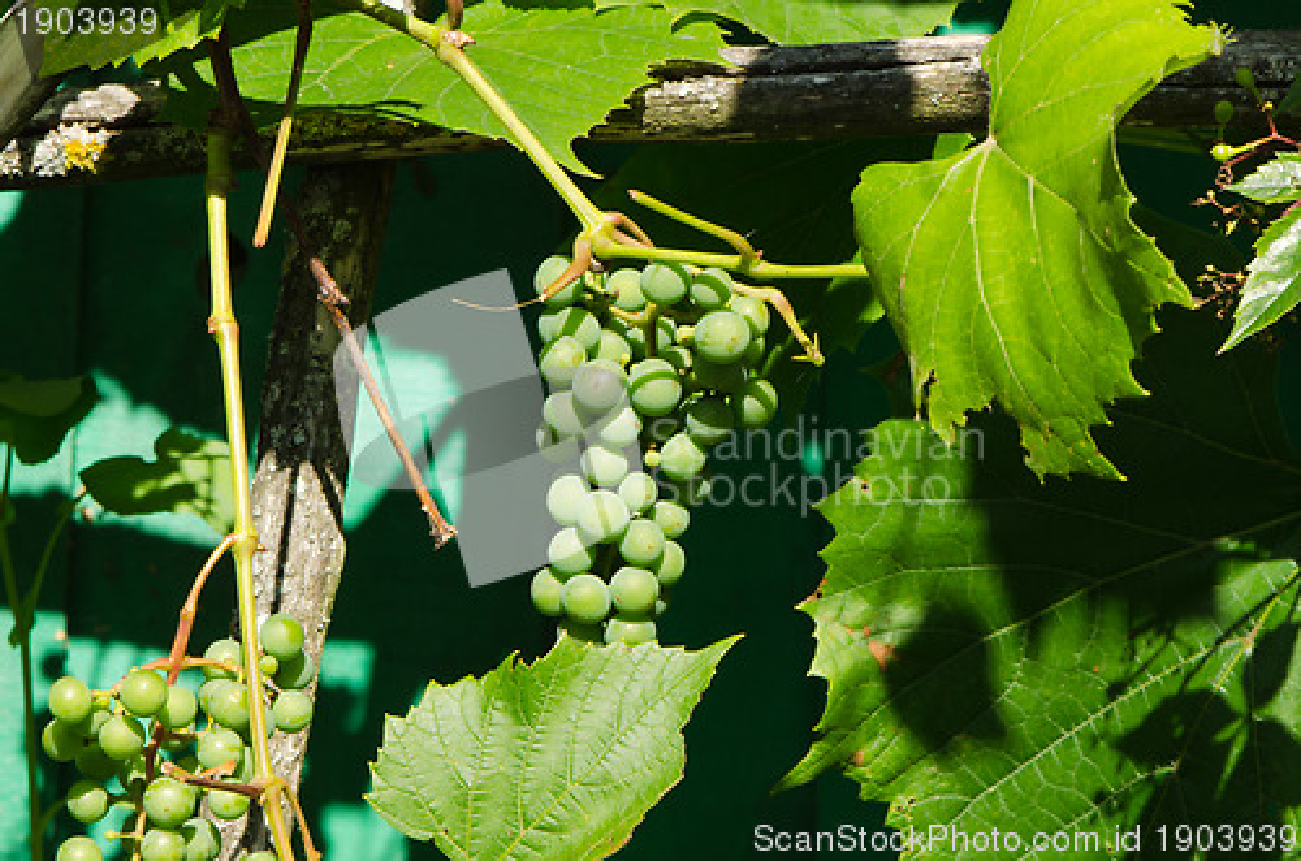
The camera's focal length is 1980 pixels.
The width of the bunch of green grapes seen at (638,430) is 7.0 centimeters.
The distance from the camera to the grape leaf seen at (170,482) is 77.5 centimeters.
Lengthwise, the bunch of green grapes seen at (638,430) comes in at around 12.3 centimeters.
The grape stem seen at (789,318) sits 60.7 centimeters from the camera.
